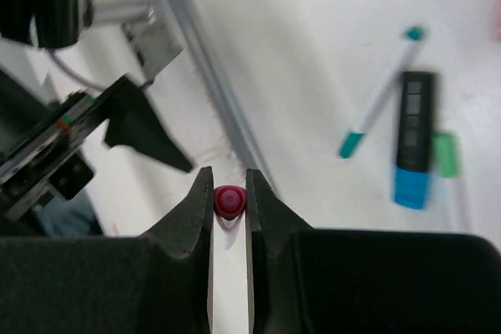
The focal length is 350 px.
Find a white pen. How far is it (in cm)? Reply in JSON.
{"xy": [414, 35], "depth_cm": 23.9}
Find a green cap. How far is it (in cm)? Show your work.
Location: (445, 146)
Opposite edges: (443, 133), (449, 177)
Apparent size = √((449 - 443)² + (177 - 133)²) = 44 px
Actual size ≈ 3.1 cm
Distance = focal length · actual size / apparent size = 350 · 3.1 / 44 = 24.7 cm
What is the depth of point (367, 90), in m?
0.281
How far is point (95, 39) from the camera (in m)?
0.583
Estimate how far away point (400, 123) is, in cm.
25.8
